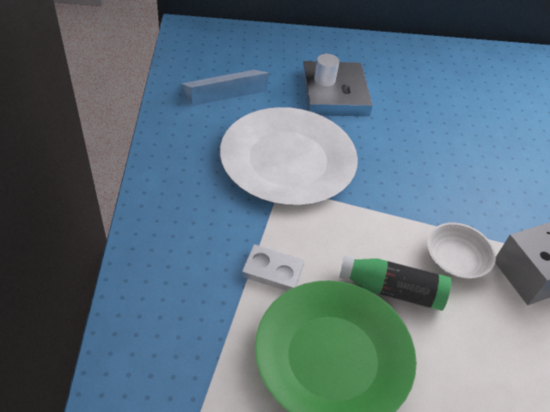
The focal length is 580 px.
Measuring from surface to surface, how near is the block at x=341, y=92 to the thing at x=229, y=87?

66mm.

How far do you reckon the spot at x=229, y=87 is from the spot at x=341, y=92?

189mm.

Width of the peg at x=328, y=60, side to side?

37mm.

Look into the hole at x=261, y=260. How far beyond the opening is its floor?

7mm.

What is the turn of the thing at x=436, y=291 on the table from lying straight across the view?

15°.

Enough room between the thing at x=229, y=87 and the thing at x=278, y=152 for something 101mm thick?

Nope.

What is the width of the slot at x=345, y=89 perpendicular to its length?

14mm.

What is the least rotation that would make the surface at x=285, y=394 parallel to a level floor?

31°.

